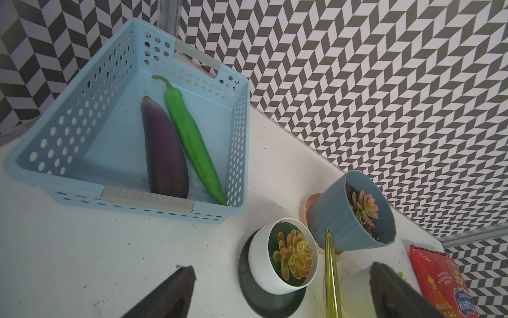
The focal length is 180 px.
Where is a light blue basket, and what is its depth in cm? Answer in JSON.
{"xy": [80, 154], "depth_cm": 24.2}
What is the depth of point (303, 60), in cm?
41.9
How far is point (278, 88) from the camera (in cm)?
47.4
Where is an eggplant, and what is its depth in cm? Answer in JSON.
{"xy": [166, 163], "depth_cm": 27.0}
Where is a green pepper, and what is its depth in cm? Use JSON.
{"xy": [186, 126], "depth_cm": 33.1}
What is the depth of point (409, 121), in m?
0.46
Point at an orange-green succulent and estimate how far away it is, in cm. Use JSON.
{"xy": [293, 256], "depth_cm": 26.2}
